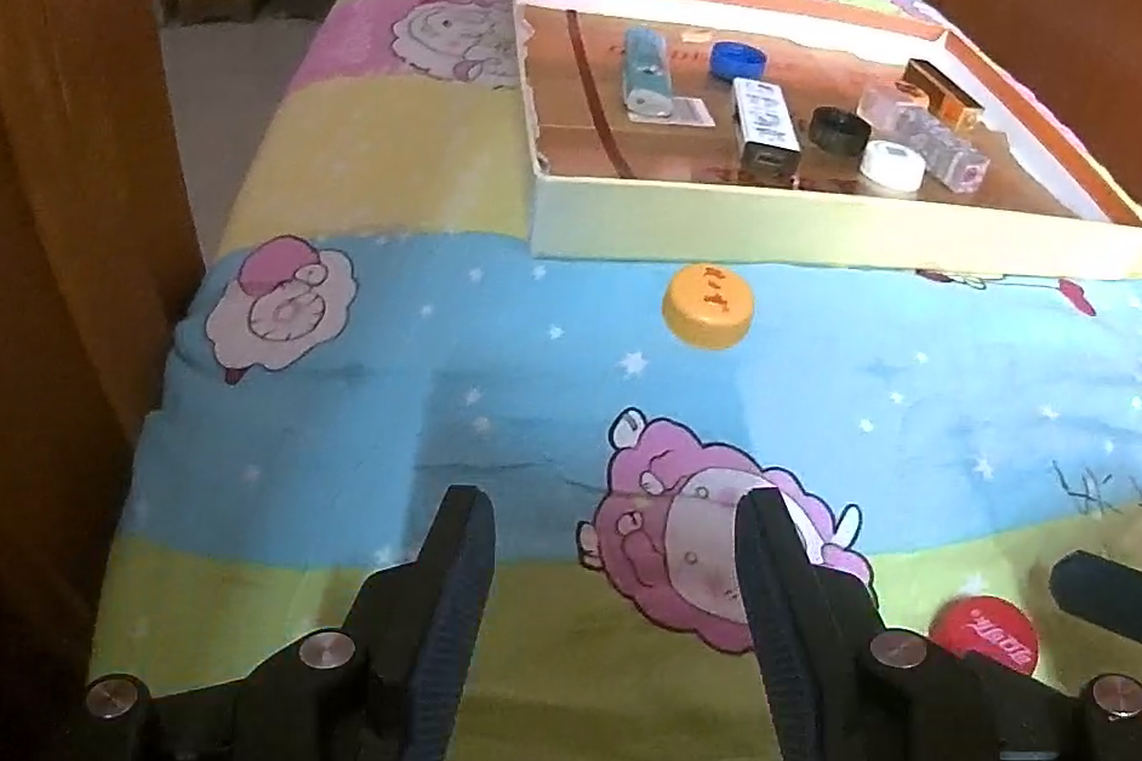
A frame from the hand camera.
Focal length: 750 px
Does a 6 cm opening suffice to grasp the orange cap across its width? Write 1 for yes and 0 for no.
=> 1
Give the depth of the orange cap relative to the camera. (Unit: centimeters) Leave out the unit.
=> 23.8
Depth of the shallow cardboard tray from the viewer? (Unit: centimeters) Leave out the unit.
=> 26.5
